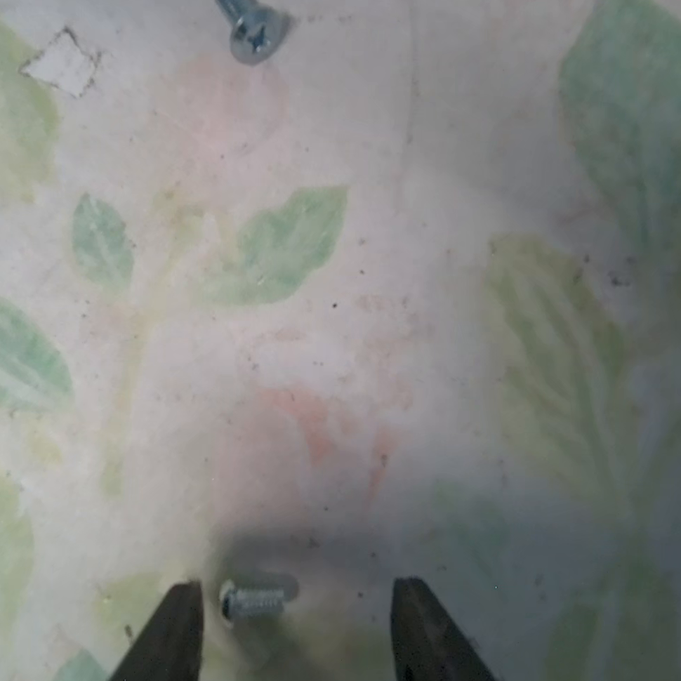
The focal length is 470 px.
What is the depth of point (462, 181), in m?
0.105
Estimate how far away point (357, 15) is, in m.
0.106
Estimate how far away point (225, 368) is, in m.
0.108
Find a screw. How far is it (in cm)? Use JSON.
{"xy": [243, 600], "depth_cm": 10.7}
